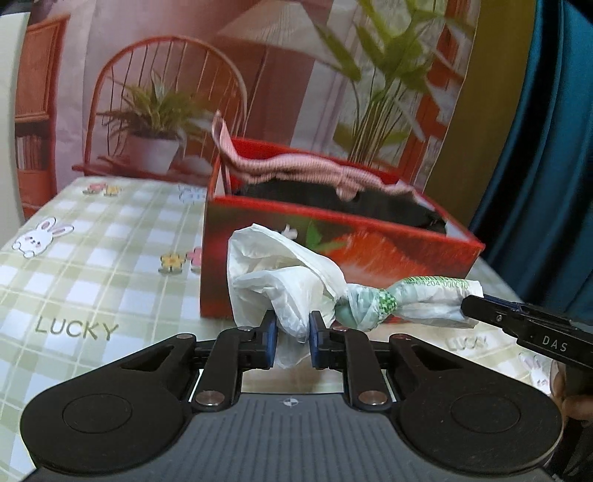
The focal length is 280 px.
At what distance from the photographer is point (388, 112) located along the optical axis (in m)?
0.587

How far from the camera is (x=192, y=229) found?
394 mm

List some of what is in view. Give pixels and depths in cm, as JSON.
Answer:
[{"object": "knotted plastic bag", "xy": [296, 286], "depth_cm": 14.4}, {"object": "red strawberry-print box", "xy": [333, 241], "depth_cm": 23.4}, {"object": "green-and-white checked tablecloth", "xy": [93, 237], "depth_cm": 31.1}, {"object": "pink ribbed cloth", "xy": [296, 167], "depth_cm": 30.4}]

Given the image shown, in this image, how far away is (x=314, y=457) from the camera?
0.042m

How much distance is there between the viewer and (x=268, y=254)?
0.157 m

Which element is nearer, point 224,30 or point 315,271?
point 315,271

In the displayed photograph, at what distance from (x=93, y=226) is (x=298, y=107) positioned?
49.0 cm

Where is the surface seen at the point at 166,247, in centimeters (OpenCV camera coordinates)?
(-16.6, -0.4, 34.2)

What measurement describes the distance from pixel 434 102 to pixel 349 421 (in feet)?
2.491

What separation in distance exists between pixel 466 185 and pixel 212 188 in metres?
0.820

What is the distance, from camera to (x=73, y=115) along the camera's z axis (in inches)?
19.37

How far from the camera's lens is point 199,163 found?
0.624 m

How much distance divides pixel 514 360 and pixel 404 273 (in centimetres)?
27.1

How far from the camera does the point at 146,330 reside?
230 millimetres

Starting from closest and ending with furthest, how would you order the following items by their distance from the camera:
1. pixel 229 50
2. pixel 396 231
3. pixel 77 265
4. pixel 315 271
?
pixel 315 271
pixel 396 231
pixel 77 265
pixel 229 50

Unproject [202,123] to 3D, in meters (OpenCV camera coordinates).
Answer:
(-0.206, -0.294, 0.572)

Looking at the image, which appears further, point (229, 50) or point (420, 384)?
point (229, 50)

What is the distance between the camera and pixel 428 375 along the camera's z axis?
0.064 m
